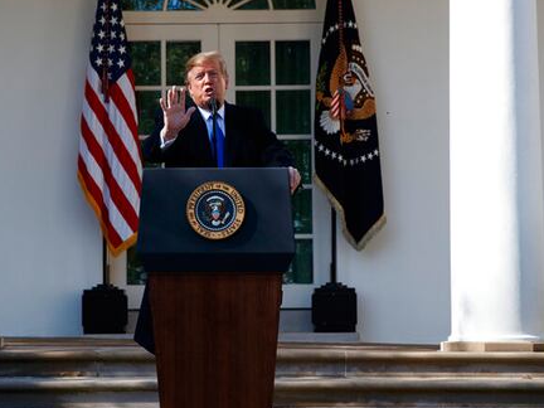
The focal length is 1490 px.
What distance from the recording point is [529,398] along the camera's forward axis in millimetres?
9544

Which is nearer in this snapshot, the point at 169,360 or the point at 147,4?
the point at 169,360

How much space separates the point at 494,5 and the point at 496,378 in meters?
2.56

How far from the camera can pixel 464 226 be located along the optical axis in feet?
33.9

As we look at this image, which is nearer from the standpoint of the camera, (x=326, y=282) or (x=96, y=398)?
(x=96, y=398)

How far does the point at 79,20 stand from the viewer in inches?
540

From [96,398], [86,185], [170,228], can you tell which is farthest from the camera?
[86,185]

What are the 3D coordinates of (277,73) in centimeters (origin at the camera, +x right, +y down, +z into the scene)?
(5, -121, 1390)

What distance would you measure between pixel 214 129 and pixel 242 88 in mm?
6664

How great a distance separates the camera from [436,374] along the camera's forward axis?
985 centimetres

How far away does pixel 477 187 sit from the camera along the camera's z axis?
10.2m

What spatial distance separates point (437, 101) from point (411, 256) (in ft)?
4.73

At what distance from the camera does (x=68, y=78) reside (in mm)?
13647

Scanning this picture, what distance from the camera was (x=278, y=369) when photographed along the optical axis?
32.4 feet

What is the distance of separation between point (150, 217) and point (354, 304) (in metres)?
6.98

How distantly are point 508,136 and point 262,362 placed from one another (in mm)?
4160

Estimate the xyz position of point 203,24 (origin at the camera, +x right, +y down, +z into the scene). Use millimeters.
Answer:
(-642, -1678, 13922)

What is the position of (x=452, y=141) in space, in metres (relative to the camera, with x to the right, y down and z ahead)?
(1.27, -0.44, 10.52)

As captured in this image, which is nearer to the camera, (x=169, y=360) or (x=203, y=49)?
(x=169, y=360)

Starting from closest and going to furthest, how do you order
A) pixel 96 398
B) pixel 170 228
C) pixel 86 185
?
pixel 170 228
pixel 96 398
pixel 86 185

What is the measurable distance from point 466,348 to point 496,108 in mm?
1645

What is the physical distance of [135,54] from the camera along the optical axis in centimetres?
1391

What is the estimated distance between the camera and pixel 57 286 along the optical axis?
1354 centimetres
